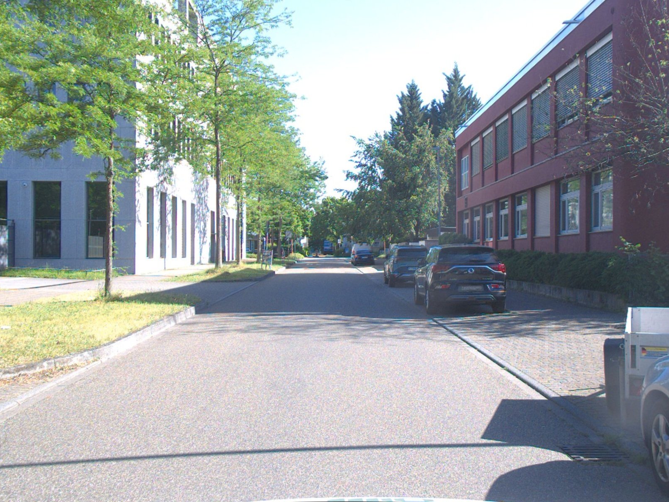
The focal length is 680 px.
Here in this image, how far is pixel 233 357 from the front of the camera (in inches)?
371

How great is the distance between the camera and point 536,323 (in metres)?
13.5

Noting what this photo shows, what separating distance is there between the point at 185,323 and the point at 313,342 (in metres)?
4.44

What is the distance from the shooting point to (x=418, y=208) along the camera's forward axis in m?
62.0

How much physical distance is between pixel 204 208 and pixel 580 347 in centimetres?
4627

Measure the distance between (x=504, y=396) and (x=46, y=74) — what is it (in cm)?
1192

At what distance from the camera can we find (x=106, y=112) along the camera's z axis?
57.2ft

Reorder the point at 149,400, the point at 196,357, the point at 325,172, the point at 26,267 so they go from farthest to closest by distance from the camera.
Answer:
the point at 325,172
the point at 26,267
the point at 196,357
the point at 149,400

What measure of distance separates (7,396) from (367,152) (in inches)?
2155

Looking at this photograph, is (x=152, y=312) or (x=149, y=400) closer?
(x=149, y=400)

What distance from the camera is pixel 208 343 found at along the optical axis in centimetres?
1113

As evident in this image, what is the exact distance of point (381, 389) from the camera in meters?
7.31

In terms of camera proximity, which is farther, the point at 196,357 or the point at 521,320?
the point at 521,320

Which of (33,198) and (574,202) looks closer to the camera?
(574,202)

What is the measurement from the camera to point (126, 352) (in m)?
10.5

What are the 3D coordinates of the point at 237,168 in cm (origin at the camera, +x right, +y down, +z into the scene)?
(-525, -425, 3658)

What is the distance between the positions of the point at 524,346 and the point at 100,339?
6607 millimetres

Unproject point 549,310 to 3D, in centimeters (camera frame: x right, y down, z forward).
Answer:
(514, 135, 1604)

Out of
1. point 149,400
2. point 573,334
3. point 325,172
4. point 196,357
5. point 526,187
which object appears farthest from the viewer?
point 325,172

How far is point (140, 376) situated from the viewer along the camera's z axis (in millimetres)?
8321

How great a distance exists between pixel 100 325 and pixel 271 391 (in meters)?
5.82

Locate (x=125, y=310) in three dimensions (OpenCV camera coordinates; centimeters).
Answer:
(-451, 121, 1464)

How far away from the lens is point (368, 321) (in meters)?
14.4
